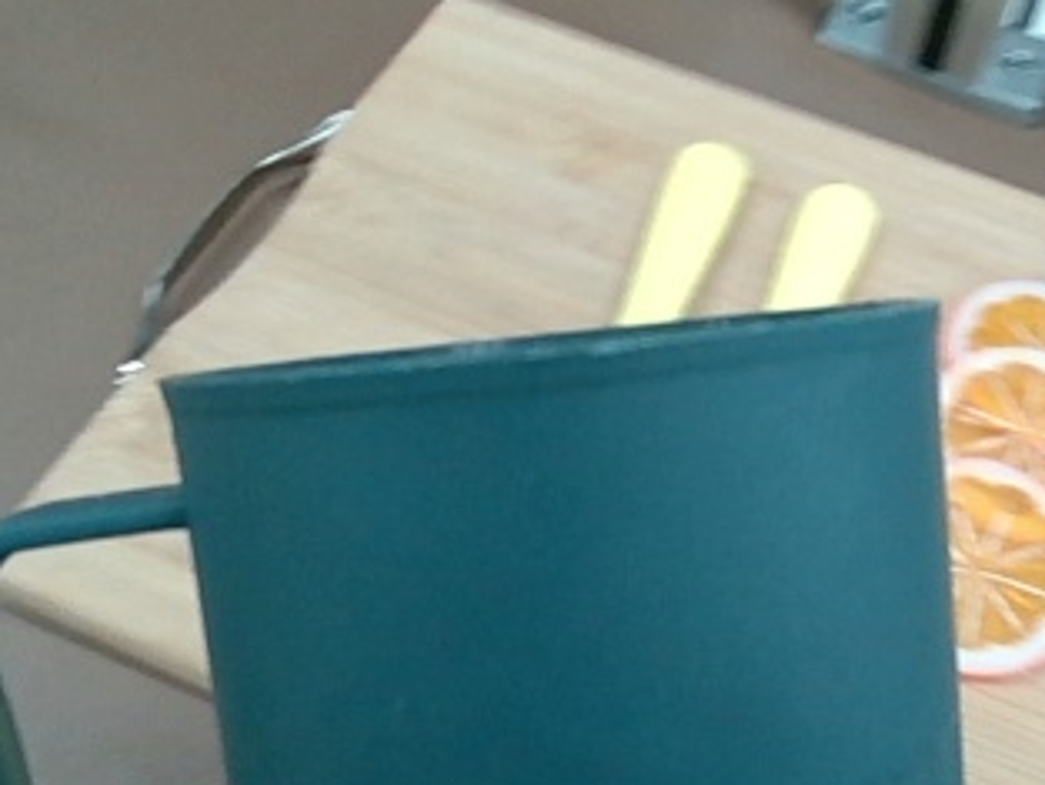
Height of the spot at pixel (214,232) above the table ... 0.0 cm
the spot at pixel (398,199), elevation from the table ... 1.7 cm
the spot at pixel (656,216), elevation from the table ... 2.3 cm
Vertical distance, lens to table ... 29.4 cm
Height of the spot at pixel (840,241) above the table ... 2.4 cm
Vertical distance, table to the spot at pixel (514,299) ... 1.7 cm
